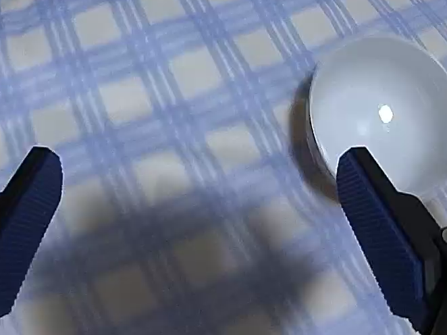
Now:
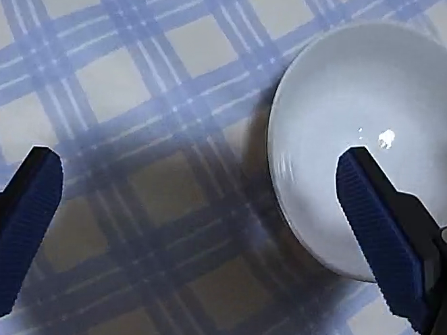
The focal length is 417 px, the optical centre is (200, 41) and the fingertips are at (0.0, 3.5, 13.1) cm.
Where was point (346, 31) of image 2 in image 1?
[360, 41]
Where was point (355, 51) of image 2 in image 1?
[366, 55]
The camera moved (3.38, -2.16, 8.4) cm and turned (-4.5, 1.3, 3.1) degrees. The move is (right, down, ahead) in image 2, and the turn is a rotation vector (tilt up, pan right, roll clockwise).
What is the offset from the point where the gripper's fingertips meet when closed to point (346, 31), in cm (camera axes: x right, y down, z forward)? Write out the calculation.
Same point in image 1: (360, 41)
Lens distortion: small
Corrected for the turn = (360, 41) rotated by (4.5, -1.3, -3.1) degrees = (349, 0)
Disparity in y = 0 - 31 = -31 px
Pixels from centre = 0 - 41 = -41 px
Depth = (focal length · move down - pixels from centre · move ahead) / disparity = (417 · (-2.16) - (-41) · 8.4) / (-31) = (-900.72 - (-344.4)) / (-31) = -556.32 / (-31) = 17.9 cm
Right of the camera ≈ 6.5 cm
Down from the camera ≈ -0.5 cm
Offset = (right, down, depth) - fingertips = (6.5, -0.5, 17.9) - (0.0, 3.5, 13.1) = (6.5, -4.0, 4.8) cm
Is that point where the fingertips would close? no
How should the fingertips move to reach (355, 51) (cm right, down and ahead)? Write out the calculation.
Same point in image 1: (366, 55)
Lens distortion: large, but it mostly cancels out here
Corrected for the turn = (366, 55) rotated by (4.5, -1.3, -3.1) degrees = (355, 14)
Disparity in y = 14 - 51 = -37 px
Pixels from centre = 14 - 41 = -27 px
Depth = (focal length · move down - pixels from centre · move ahead) / disparity = (417 · (-2.16) - (-27) · 8.4) / (-37) = (-900.72 - (-226.8)) / (-37) = -673.92 / (-37) = 18.2 cm
Right of the camera ≈ 7.1 cm
Down from the camera ≈ 0.5 cm
Offset = (right, down, depth) - fingertips = (7.1, 0.5, 18.2) - (0.0, 3.5, 13.1) = (7.1, -3.0, 5.1) cm
Is that point where the fingertips would close? no
